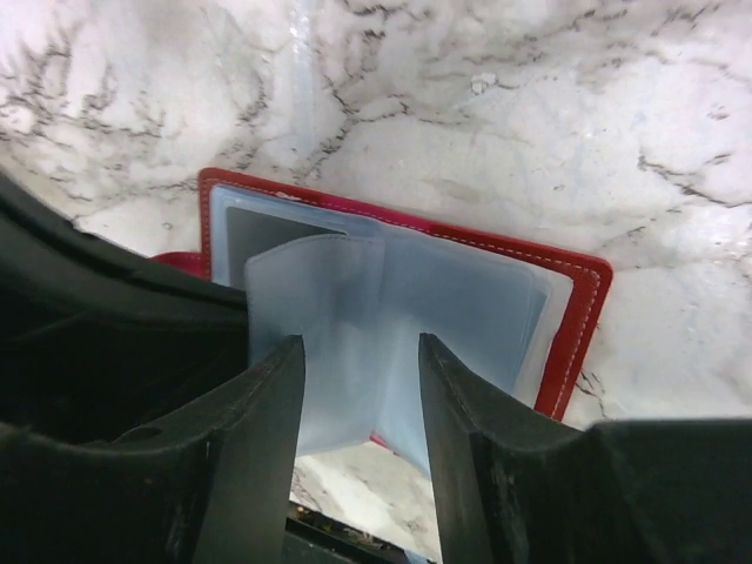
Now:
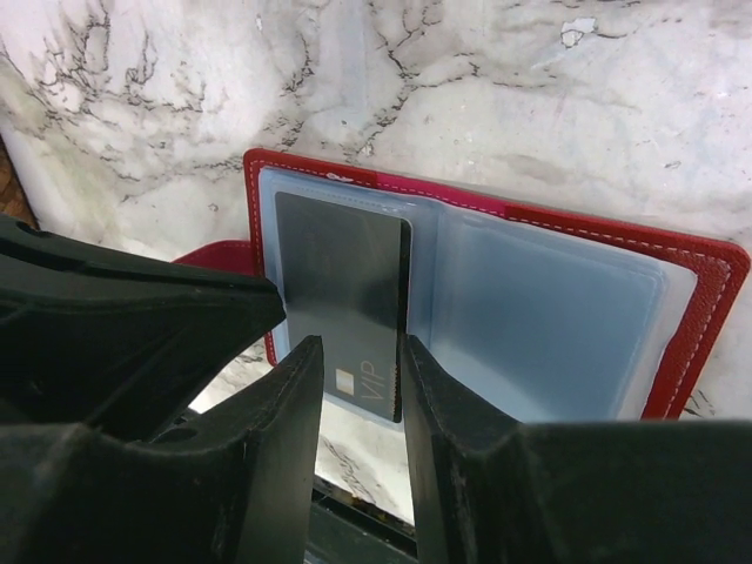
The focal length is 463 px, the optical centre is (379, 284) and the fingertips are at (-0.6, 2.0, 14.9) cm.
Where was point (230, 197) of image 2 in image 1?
[185, 216]
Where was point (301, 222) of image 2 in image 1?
[250, 235]
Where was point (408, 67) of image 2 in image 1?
[349, 104]
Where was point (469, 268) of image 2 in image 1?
[402, 276]
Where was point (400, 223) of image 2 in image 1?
[342, 237]
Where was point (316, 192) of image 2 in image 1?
[266, 207]
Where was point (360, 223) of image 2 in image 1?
[306, 237]
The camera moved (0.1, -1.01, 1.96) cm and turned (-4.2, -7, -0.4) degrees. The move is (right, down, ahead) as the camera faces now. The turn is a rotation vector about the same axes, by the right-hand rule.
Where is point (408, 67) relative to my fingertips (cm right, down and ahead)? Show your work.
Same point in image 1: (349, 104)
Lens distortion: small
Corrected for the turn = (349, 104) rotated by (4.2, 7, 0.4) degrees = (407, 64)
Disparity in y = 64 - 67 = -3 px, too small to triangulate
Depth by eye ≈ 13.0 cm
Right of the camera = (x - centre x) × depth / focal length = (408 - 379) × 13.0 / 463 = 0.8 cm
Down from the camera = (y - centre y) × depth / focal length = (67 - 284) × 13.0 / 463 = -6.1 cm
Offset = (right, down, depth) - fingertips = (0.8, -6.1, 13.0) - (-0.6, 2.0, 14.9) = (1.4, -8.1, -1.9) cm
Would closing now pinch that exact spot? no
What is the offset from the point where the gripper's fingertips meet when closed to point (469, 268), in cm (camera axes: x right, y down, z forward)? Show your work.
Same point in image 1: (402, 276)
Lens distortion: small
Corrected for the turn = (402, 276) rotated by (4.2, 7, 0.4) degrees = (460, 242)
Disparity in y = 242 - 268 = -26 px
Pixels from centre = 242 - 284 = -42 px
Depth = (focal length × move down - pixels from centre × move ahead) / disparity = (463 × (-1.01) - (-42) × 1.96) / (-26) = (-467.63 - (-82.32)) / (-26) = -385.31 / (-26) = 14.8 cm
Right of the camera = (x - centre x) × depth / focal length = (469 - 379) × 14.8 / 463 = 2.9 cm
Down from the camera = (y - centre y) × depth / focal length = (268 - 284) × 14.8 / 463 = -0.5 cm
Offset = (right, down, depth) - fingertips = (2.9, -0.5, 14.8) - (-0.6, 2.0, 14.9) = (3.5, -2.5, -0.1) cm
Would closing now pinch that exact spot? no
